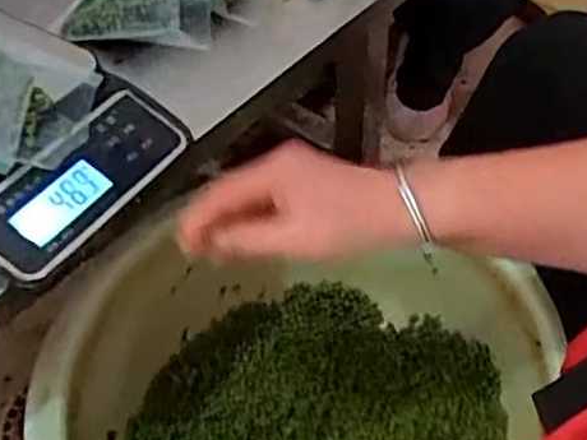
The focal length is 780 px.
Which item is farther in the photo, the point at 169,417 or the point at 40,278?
the point at 169,417

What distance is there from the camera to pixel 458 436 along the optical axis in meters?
0.621

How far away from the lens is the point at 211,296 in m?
0.712

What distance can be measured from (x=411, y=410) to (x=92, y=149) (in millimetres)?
333

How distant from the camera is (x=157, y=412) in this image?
66.0 centimetres

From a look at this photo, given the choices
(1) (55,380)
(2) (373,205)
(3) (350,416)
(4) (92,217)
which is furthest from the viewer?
(3) (350,416)

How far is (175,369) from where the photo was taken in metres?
0.682

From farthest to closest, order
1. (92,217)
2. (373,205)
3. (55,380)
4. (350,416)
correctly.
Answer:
(350,416), (55,380), (92,217), (373,205)

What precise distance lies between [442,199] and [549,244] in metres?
0.067

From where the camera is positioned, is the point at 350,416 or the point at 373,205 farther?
the point at 350,416

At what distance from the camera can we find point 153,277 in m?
0.666

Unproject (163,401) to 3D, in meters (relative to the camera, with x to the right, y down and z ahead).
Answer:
(-0.104, 0.149, 0.665)

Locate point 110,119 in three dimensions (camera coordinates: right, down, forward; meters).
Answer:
(-0.120, -0.067, 0.532)

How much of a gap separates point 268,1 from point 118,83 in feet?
0.581

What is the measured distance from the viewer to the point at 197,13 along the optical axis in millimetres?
598

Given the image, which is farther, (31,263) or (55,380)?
(55,380)

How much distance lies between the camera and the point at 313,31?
63.4 cm

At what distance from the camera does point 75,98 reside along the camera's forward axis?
50.3 cm

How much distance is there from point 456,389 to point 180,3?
1.264ft

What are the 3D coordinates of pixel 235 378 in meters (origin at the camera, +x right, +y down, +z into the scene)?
(-0.047, 0.133, 0.673)

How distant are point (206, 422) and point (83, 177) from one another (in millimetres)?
249

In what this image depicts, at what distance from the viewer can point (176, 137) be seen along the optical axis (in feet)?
1.755

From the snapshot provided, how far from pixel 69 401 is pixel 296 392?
0.597ft
